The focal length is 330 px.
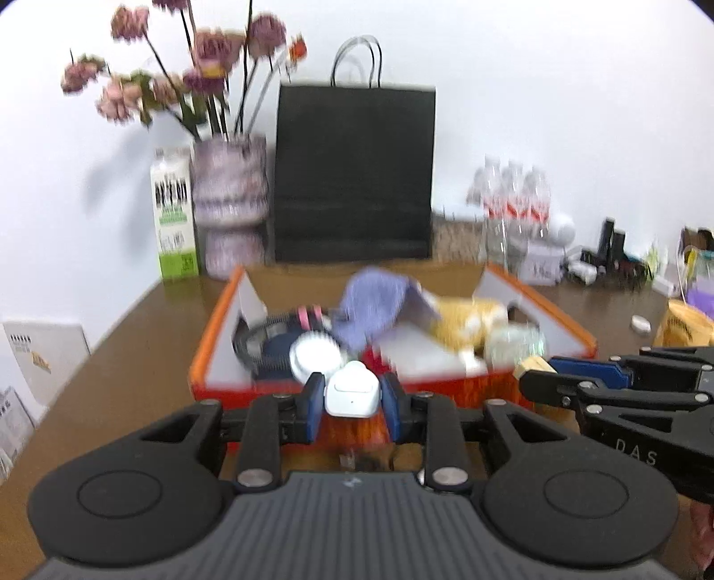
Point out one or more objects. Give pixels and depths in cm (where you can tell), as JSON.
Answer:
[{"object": "white charger", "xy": [352, 394], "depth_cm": 12.6}, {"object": "red box", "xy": [446, 387]}]

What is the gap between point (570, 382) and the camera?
14.0cm

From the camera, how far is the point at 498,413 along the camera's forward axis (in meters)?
0.086

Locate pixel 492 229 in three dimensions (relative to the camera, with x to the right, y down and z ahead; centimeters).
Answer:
(25.5, -12.6, 56.7)

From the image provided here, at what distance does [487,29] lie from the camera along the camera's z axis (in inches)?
19.17

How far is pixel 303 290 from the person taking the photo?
1.357ft

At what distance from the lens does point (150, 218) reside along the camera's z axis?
0.591 m

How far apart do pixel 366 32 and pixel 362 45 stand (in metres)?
0.032

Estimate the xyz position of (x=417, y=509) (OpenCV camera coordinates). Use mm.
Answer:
(11, 38, 50)

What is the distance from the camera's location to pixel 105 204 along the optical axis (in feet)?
1.843

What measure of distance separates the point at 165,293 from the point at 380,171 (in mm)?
402

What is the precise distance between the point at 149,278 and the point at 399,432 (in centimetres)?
72.4

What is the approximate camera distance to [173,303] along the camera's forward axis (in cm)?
45.7

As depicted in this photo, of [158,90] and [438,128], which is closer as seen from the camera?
[158,90]

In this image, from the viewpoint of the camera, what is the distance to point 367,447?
0.230m

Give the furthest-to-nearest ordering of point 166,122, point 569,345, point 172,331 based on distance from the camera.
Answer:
1. point 166,122
2. point 172,331
3. point 569,345

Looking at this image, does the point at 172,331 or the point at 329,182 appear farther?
the point at 329,182

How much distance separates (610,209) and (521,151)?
0.343 meters
